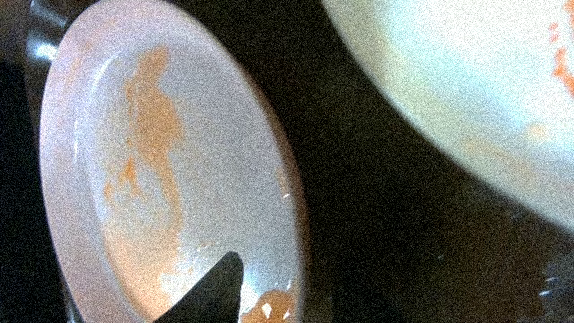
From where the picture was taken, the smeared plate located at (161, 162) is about 136 millimetres away.
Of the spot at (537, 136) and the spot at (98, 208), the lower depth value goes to the spot at (537, 136).
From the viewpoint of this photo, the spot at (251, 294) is 116 millimetres away.
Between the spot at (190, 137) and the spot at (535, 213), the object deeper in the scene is the spot at (190, 137).
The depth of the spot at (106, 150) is 155 millimetres.
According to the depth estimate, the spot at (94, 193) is 163 millimetres from the camera.
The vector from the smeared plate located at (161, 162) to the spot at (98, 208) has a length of 61 millimetres.
